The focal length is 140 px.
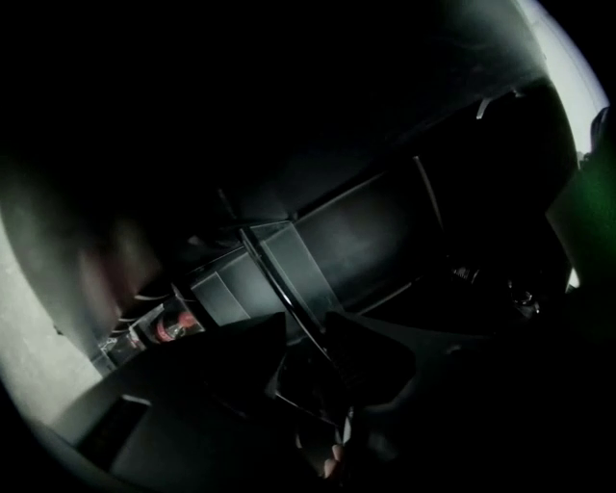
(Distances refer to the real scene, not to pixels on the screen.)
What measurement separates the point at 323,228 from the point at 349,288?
0.503ft

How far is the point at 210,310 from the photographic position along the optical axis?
0.333 m

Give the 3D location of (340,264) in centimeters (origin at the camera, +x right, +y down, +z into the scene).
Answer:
(7.1, 4.3, 31.4)

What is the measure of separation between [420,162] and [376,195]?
0.475ft

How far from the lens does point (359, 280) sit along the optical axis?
0.322 metres

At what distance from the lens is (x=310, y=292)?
12.83 inches

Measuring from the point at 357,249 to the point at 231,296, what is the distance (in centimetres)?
32.2

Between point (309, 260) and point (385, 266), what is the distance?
179 mm

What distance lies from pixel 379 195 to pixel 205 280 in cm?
45.9

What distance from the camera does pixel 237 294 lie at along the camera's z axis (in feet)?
1.073

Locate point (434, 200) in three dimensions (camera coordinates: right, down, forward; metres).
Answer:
(0.306, -0.107, 0.278)

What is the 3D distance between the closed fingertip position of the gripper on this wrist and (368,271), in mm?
245

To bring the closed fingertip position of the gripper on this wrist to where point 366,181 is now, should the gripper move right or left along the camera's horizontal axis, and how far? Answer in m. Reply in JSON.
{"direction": "right", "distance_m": 0.113}

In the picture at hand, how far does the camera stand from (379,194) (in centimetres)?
28.3

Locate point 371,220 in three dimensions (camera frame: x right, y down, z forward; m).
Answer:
(0.135, -0.052, 0.295)

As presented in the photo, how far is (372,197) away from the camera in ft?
0.935

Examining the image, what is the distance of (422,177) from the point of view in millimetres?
272

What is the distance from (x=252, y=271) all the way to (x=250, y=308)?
104mm

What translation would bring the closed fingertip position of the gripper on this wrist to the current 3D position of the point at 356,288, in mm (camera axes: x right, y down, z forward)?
(107, 49, 216)

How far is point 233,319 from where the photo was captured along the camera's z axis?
0.338 m

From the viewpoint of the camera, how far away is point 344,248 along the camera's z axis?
0.307 m

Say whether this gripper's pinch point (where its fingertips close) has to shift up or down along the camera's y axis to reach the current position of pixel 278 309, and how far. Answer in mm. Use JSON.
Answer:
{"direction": "down", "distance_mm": 105}
